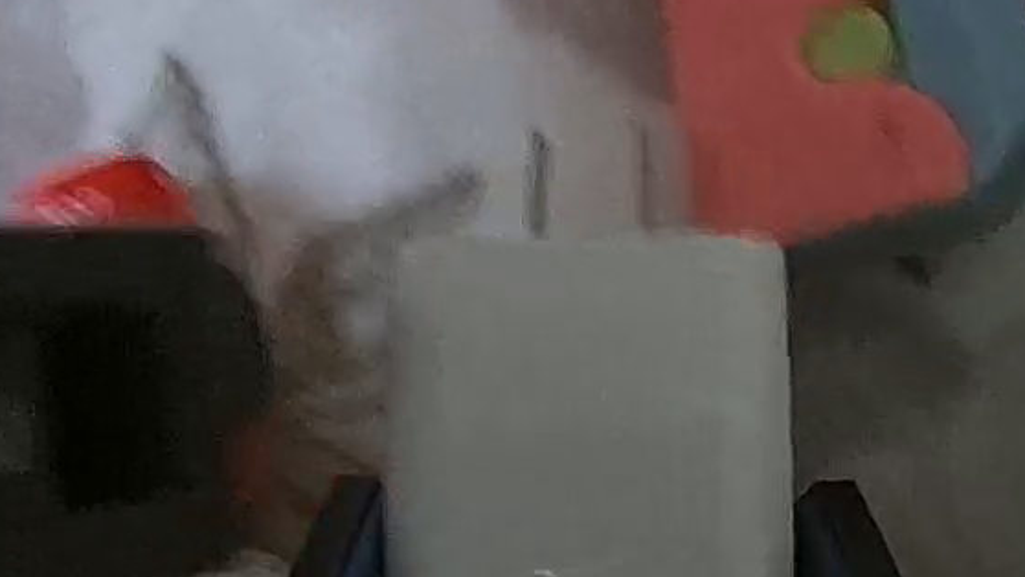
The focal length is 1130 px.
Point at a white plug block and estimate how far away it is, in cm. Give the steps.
Position in the image: (588, 405)
Edges: (390, 444), (788, 444)
Apparent span = 788 - 390 = 398 px
Physical span ~ 3.8 cm
Depth = focal length * physical span / apparent span = 1130 * 3.8 / 398 = 10.8 cm
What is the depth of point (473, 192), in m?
0.14
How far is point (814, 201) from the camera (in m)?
0.12
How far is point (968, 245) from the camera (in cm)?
13.6
